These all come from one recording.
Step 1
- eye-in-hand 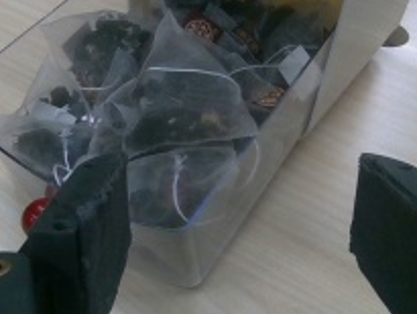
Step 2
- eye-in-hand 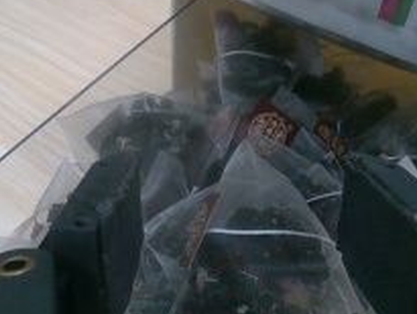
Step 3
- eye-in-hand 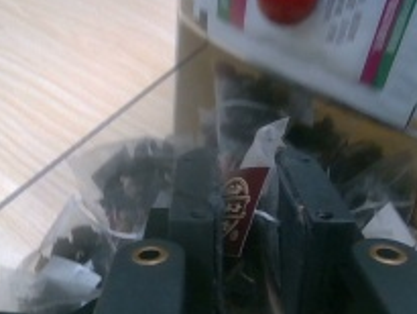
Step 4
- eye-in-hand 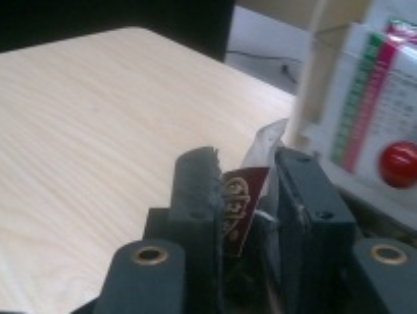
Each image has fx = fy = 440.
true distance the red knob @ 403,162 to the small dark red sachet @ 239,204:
9 centimetres
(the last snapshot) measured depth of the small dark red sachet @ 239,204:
10 centimetres
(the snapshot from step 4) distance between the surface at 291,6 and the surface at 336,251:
176 centimetres
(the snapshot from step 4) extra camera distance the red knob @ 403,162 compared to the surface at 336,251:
8 centimetres
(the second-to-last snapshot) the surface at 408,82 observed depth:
13 centimetres
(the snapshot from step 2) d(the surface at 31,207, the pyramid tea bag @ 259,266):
9 centimetres
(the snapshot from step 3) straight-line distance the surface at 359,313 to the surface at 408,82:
8 centimetres
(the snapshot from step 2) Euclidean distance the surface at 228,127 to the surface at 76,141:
6 centimetres
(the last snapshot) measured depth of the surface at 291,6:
170 centimetres
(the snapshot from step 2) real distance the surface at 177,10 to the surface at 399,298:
14 centimetres
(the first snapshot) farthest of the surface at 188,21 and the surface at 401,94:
the surface at 401,94
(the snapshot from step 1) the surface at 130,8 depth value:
25 centimetres
